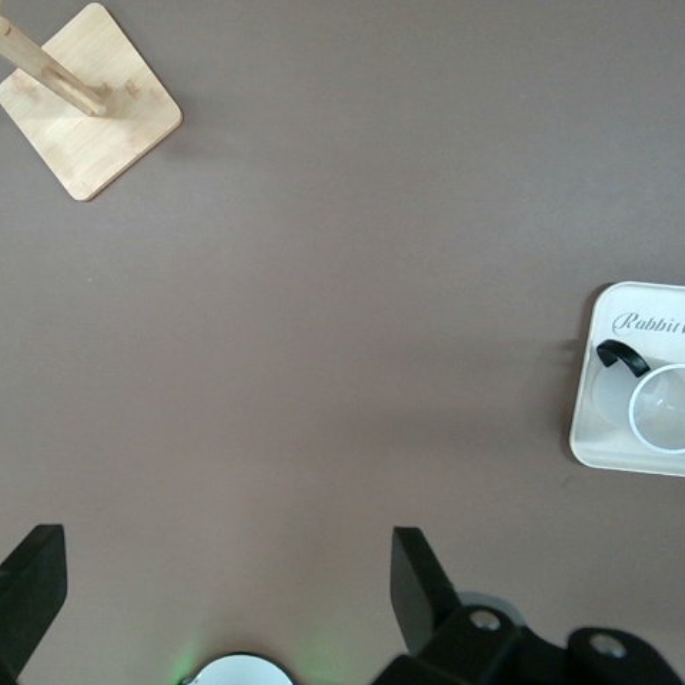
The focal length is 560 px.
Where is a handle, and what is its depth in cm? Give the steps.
Location: (611, 350)
Edge pixels: (597, 348), (649, 367)
Size in the image = sqrt((649 - 597)**2 + (367 - 348)**2) = 55 px
Actual size ~ 5.6 cm
Depth = focal length * actual size / size in the image = 560 * 5.6 / 55 = 57.0 cm
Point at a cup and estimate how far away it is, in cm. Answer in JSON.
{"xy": [662, 406], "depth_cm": 64.3}
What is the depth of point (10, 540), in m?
0.723
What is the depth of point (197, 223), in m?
0.646
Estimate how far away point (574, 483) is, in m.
0.667
